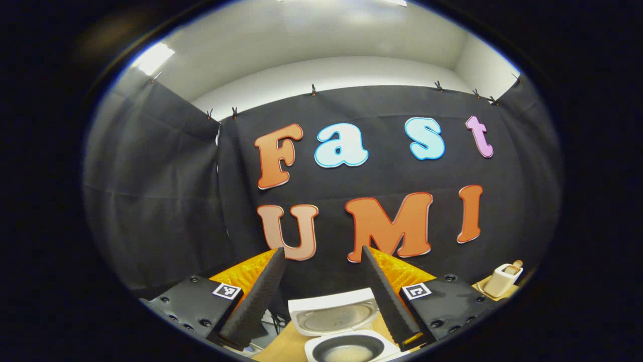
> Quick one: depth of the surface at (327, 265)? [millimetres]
About 614 millimetres.
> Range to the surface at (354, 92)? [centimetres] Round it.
Roughly 71 centimetres from the viewpoint.
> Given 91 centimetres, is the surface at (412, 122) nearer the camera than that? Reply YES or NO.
YES
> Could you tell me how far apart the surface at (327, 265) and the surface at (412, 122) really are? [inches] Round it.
32 inches or so.
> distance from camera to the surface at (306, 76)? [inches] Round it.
32 inches or so.
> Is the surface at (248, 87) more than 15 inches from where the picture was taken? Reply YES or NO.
YES
